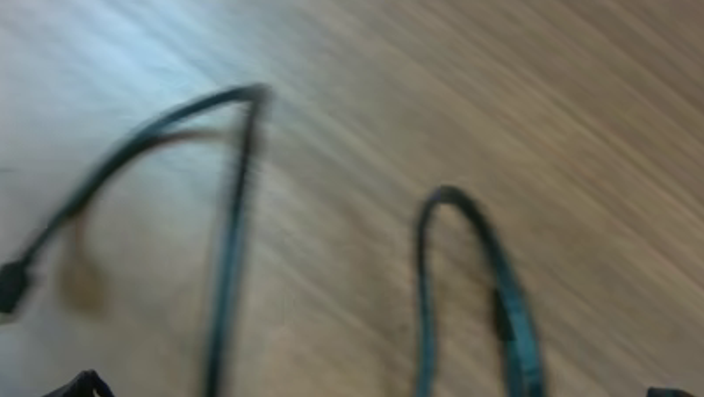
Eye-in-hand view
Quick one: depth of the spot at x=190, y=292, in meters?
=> 0.238 meters
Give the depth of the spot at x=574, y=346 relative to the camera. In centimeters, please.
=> 23.8 centimeters
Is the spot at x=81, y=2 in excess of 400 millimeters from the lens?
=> nope
